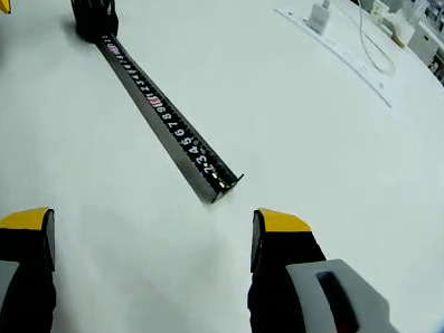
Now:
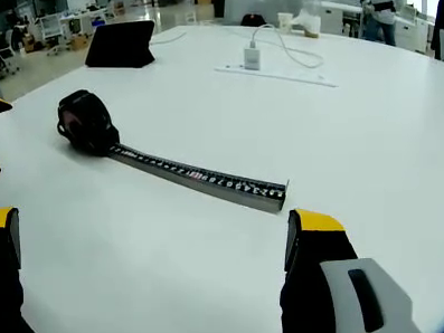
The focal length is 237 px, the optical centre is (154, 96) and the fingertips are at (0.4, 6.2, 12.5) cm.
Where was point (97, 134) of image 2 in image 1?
[95, 17]
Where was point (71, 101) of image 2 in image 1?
out of view
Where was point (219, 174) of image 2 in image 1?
[178, 115]
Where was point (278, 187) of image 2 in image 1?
[227, 173]
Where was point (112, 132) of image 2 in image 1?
[112, 20]
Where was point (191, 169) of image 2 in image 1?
[157, 93]
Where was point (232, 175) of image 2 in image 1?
[190, 125]
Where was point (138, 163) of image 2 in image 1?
[113, 61]
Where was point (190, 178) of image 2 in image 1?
[148, 102]
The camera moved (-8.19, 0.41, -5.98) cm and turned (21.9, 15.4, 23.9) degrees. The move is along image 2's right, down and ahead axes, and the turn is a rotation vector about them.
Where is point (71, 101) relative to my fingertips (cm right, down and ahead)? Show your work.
Match in image 1: out of view, so can't triangulate
Depth by eye ≈ 31.2 cm
Right of the camera ≈ -11.5 cm
Down from the camera ≈ 0.7 cm
From the fingertips = (right, down, depth) - fingertips = (-11.5, 0.7, 31.2) - (0.4, 6.2, 12.5) = (-11.9, -5.5, 18.7) cm
Between the fingers? no
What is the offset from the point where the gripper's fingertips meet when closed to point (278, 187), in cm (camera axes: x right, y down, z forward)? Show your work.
Match in image 1: (227, 173)
Lens distortion: too large to triangulate
Depth by eye ≈ 20.5 cm
Right of the camera ≈ 12.6 cm
Down from the camera ≈ 9.3 cm
From the fingertips = (right, down, depth) - fingertips = (12.6, 9.3, 20.5) - (0.4, 6.2, 12.5) = (12.2, 3.1, 8.0) cm
Between the fingers? no
